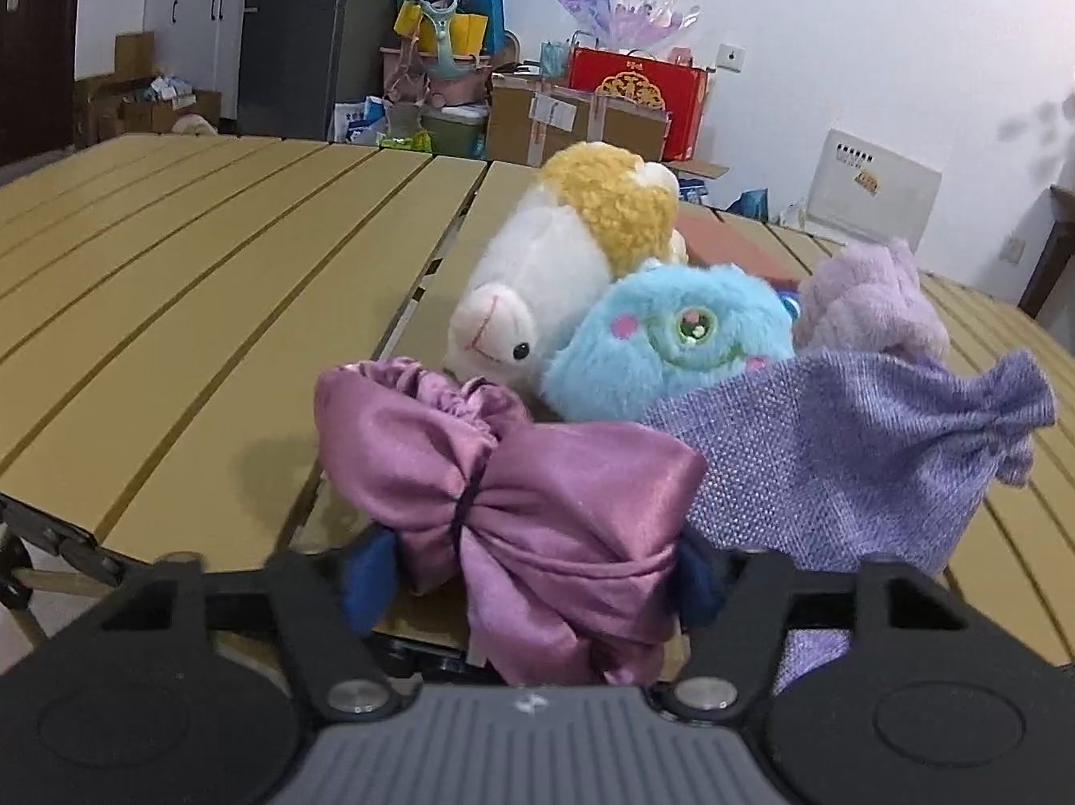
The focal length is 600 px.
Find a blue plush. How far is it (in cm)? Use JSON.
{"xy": [674, 338], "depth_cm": 18.3}
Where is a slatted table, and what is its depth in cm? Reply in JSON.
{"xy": [138, 290], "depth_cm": 26.8}
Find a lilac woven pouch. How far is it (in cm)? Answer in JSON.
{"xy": [842, 450], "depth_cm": 16.2}
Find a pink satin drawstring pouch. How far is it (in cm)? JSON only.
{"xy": [538, 505], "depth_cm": 12.1}
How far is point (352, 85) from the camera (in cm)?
191.1
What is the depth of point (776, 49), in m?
1.683
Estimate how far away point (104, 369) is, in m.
0.207
